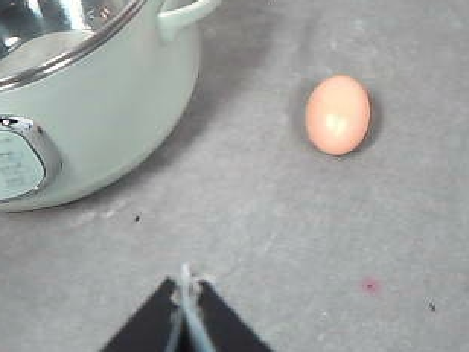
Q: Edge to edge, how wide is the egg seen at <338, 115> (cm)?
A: 4.4
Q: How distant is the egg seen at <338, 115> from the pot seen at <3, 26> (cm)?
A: 26.8
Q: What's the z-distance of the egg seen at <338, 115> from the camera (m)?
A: 0.448
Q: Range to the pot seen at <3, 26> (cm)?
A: 53.6
